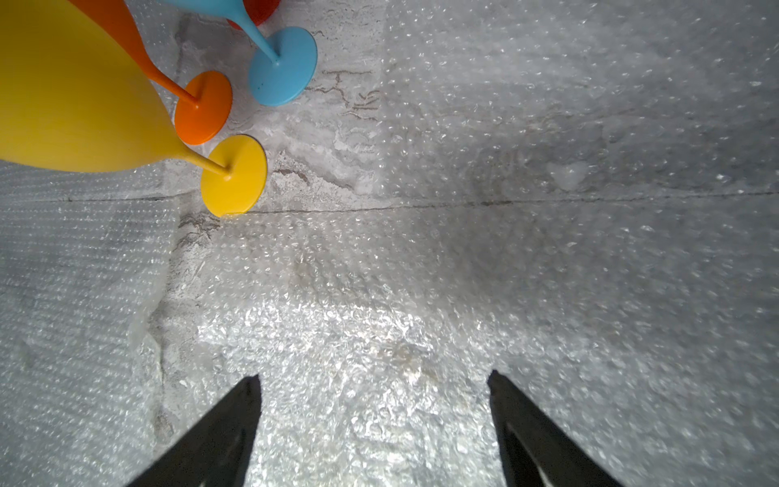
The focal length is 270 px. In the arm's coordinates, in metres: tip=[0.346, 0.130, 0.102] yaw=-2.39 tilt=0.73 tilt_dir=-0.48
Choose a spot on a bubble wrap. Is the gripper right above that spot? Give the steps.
Bubble wrap: at (82, 254)
Spot straight below the gripper: (419, 351)
Offset right in the picture ≈ -0.370 m
Offset up in the picture ≈ 0.073 m
Picture right, in the arm's axes = (cos(yaw), sin(yaw)) = (cos(-2.39), sin(-2.39)) = (-0.731, -0.683)
Picture up, in the arm's axes = (-sin(yaw), cos(yaw)) = (0.683, -0.731)
Move = offset right × picture right + offset up × picture up = -0.370 × (-0.731, -0.683) + 0.073 × (0.683, -0.731) = (0.320, 0.199) m
Target = tip + move = (0.346, 0.130) + (0.320, 0.199) = (0.666, 0.329) m
Length of the move = √(0.320² + 0.199²) = 0.377 m
Lined up (within 0.02 m)? 0.377 ≥ 0.02, so no
